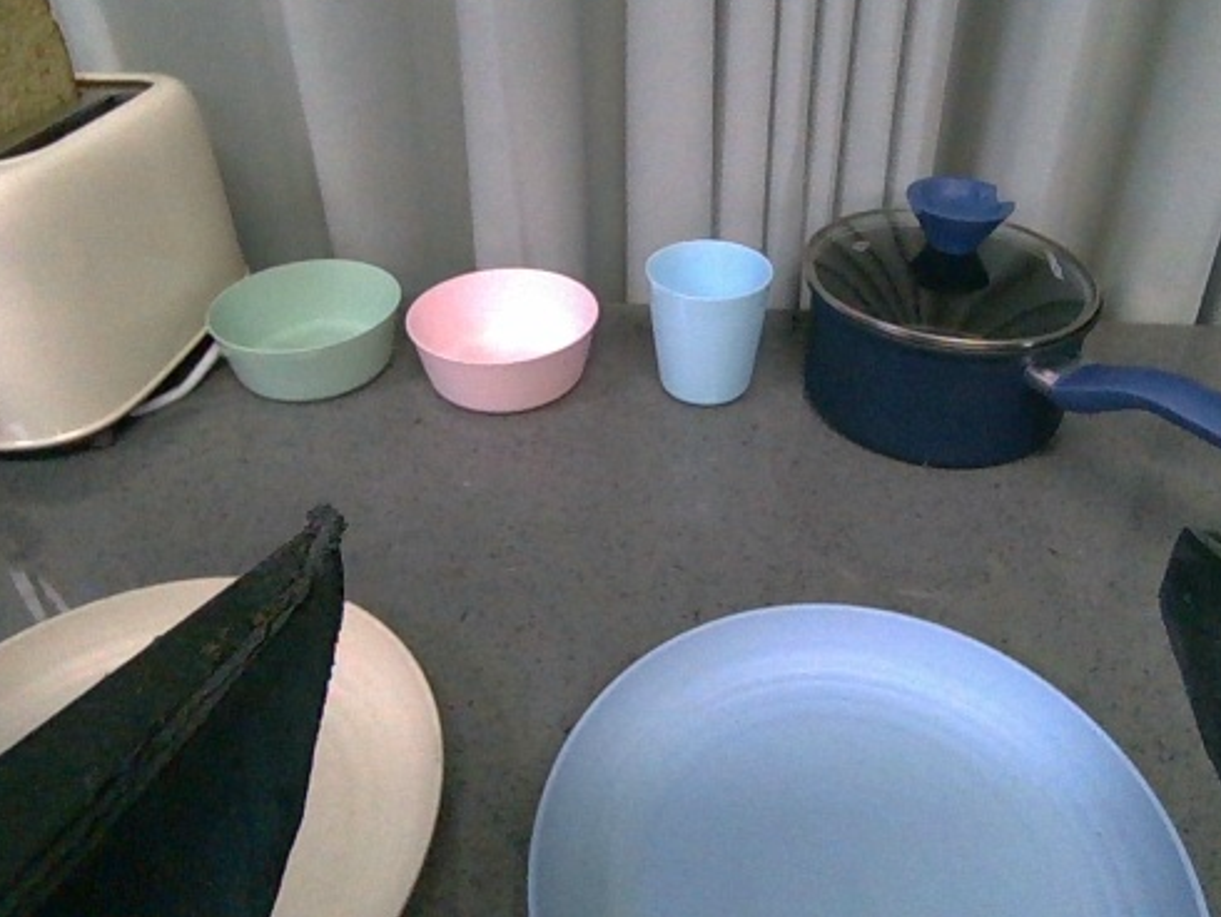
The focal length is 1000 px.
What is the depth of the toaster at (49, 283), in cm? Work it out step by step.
Physical size: about 15.5 cm
Edge pixels: (5, 152), (100, 430)
Size in pixels = sqrt((100 - 5)^2 + (430 - 152)^2) = 294 px
Depth = focal length * physical size / size in pixels = 1000 * 15.5 / 294 = 52.7 cm
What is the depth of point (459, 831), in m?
0.368
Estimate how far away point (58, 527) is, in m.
0.507
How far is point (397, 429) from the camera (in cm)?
57.9
